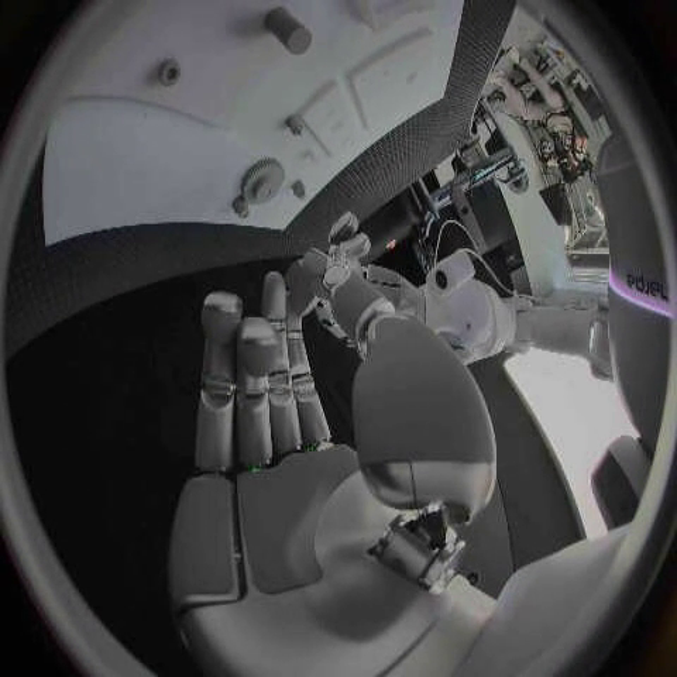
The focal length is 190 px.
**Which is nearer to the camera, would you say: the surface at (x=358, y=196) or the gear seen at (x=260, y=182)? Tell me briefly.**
The gear seen at (x=260, y=182) sits closer.

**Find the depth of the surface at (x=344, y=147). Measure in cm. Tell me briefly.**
It's 23.2cm away.

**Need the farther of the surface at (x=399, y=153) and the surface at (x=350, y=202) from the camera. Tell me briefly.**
The surface at (x=350, y=202) is the more distant one.

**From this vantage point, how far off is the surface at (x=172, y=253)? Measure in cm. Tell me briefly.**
Its depth is about 19.3cm.

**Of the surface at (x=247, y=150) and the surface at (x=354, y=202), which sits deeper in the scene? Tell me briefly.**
The surface at (x=354, y=202) is farther.

